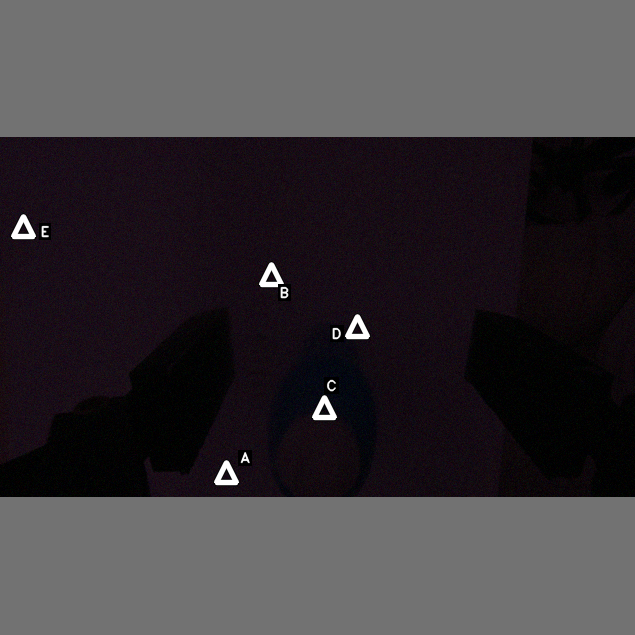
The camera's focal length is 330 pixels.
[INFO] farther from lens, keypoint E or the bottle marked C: keypoint E
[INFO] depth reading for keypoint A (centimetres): 32.6
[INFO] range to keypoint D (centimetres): 30.6
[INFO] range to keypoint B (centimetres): 30.6
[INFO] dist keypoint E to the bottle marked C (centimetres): 36.6
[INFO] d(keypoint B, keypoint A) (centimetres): 20.3
